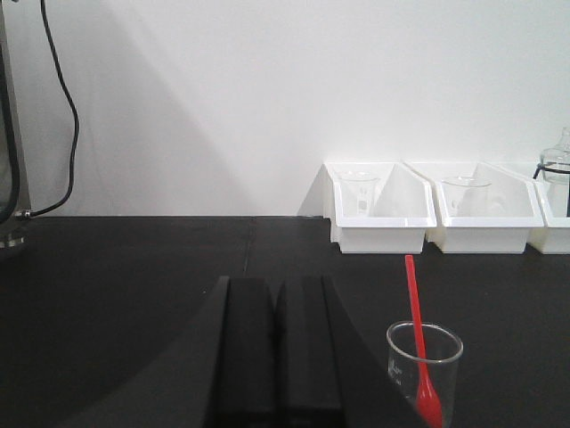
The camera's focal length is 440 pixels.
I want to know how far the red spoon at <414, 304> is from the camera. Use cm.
38.6 cm
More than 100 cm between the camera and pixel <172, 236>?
no
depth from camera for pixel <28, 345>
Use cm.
46.2 cm
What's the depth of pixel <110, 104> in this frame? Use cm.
85.2 cm
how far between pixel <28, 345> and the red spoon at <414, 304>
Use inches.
15.4 in
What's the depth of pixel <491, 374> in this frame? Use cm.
41.7 cm
